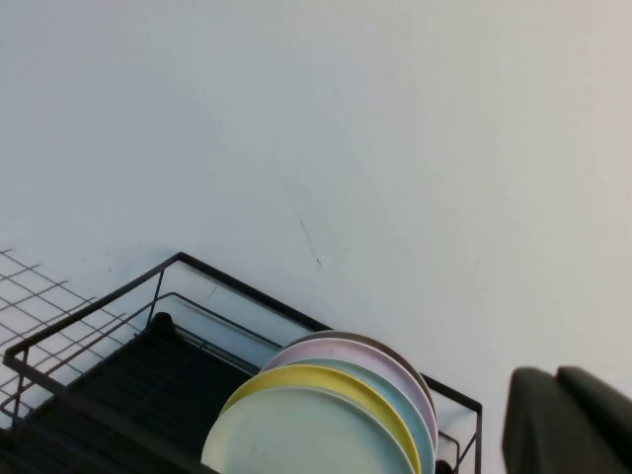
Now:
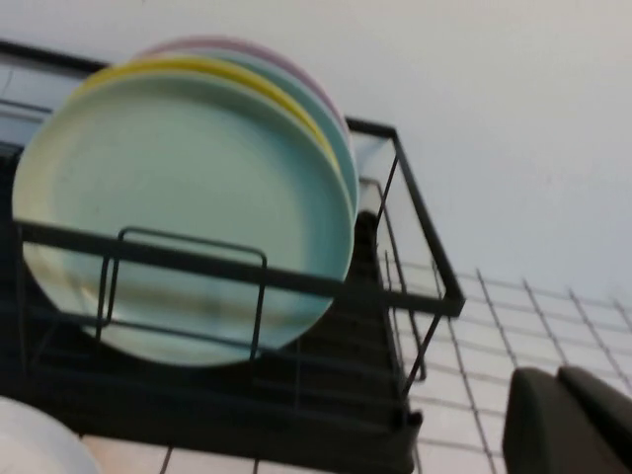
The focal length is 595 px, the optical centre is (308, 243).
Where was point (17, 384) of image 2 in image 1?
out of view
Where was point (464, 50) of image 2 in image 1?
hidden
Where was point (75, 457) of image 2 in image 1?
out of view
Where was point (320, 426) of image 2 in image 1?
out of view
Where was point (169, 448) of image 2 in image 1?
out of view
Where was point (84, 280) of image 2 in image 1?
out of view
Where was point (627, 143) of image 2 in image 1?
out of view
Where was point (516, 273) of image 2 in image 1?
out of view
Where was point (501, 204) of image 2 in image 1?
out of view
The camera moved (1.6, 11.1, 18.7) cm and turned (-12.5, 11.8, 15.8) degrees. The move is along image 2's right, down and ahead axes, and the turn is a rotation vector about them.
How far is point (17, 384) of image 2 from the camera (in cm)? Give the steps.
Match in image 1: out of view, so can't triangulate
Depth: about 32.3 cm
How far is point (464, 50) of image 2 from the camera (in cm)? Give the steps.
Match in image 1: hidden, so can't triangulate
Depth: about 44.3 cm
